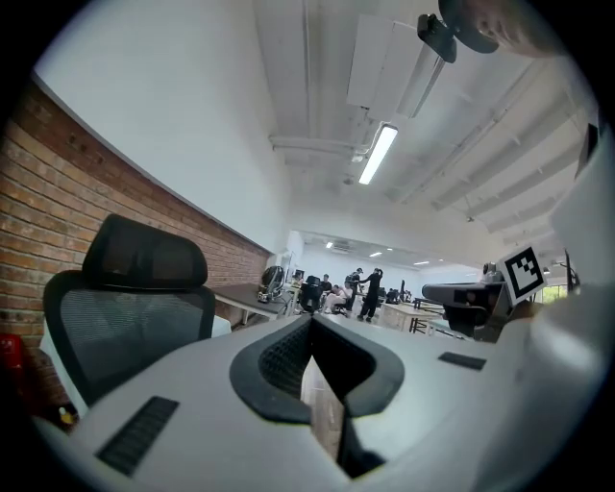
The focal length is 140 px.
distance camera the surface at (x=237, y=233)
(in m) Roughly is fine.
Roughly 1.49 meters from the viewpoint.
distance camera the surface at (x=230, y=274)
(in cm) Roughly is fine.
Depth: 164 centimeters.
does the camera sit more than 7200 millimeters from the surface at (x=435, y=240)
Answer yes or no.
No.
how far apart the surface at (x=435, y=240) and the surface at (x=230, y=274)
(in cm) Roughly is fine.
approx 444 centimeters
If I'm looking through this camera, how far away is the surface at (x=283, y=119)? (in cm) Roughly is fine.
158 centimeters.
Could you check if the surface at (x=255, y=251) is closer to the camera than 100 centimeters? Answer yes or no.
No.
